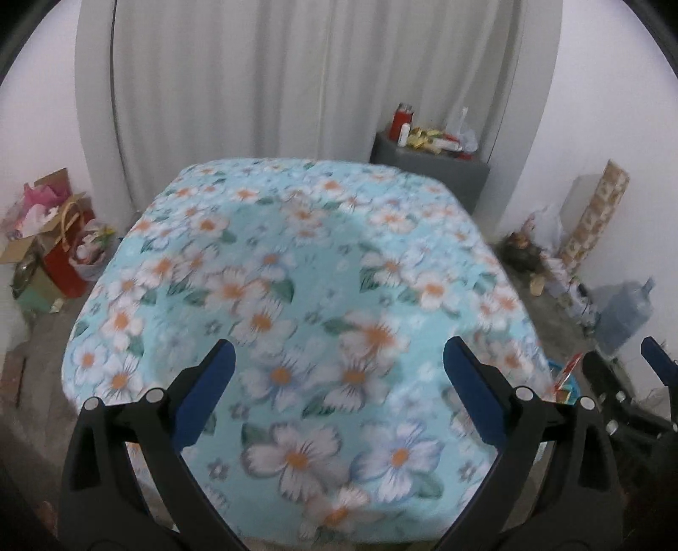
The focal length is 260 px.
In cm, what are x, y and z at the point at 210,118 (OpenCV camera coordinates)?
(-60.6, -70.7, 95.6)

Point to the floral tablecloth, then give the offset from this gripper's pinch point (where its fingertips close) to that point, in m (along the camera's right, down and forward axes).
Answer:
(296,276), offset (-0.050, -0.028, 0.164)

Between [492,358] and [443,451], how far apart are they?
130mm

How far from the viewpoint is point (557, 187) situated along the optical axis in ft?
3.581

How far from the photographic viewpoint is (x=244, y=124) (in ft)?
3.336

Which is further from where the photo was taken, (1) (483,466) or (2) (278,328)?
(2) (278,328)

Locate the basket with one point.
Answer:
[566,383]

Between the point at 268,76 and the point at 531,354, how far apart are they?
1.269m

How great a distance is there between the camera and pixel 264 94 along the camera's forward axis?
940mm

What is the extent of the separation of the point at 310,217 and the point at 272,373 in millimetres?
243

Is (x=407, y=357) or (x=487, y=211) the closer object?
(x=407, y=357)

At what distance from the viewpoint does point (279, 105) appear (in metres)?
0.966

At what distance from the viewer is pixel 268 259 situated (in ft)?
1.013

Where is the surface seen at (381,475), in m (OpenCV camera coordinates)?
(0.029, 0.146, 0.142)

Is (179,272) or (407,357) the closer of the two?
(407,357)

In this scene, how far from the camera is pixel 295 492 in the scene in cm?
12.7

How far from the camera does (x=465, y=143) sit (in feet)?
3.819

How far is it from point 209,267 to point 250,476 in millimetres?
233

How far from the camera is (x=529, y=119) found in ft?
2.901
